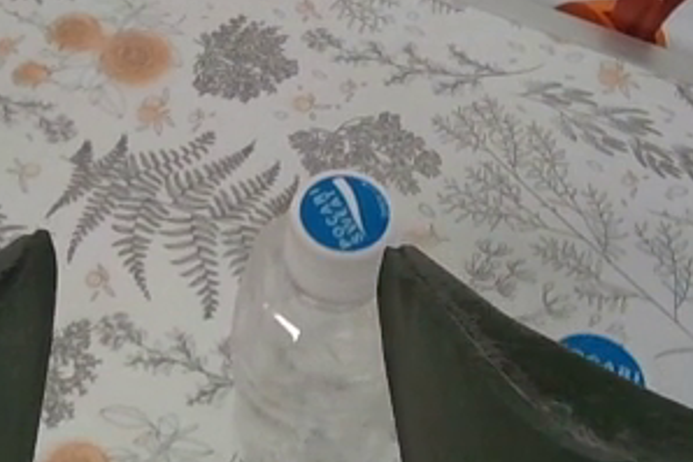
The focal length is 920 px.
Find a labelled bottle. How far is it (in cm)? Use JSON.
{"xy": [312, 414], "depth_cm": 30.5}
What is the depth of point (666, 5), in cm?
51.1
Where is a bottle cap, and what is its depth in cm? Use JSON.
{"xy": [340, 217], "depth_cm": 24.8}
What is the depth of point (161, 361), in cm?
39.7
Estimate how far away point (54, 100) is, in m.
0.491
